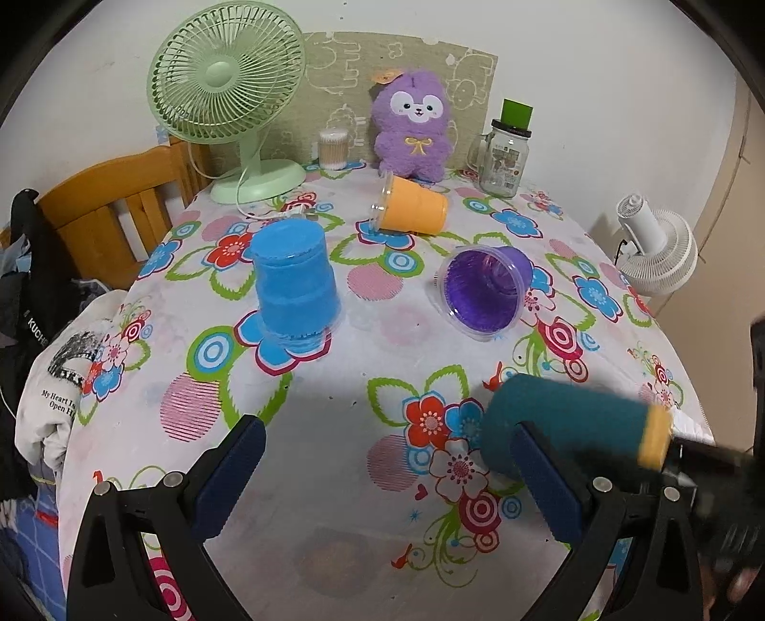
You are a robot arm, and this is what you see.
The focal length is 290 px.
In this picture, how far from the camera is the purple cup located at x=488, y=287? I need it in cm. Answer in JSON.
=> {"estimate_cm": 27.3}
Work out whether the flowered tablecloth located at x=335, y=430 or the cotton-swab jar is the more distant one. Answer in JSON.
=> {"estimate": "cotton-swab jar"}
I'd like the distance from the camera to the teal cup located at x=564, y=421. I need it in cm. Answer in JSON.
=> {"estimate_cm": 12.2}
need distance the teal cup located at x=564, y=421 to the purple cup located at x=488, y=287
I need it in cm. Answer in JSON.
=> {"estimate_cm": 17.5}
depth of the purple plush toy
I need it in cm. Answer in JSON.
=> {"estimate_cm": 39.6}
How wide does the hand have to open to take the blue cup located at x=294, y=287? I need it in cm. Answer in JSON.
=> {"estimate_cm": 5.9}
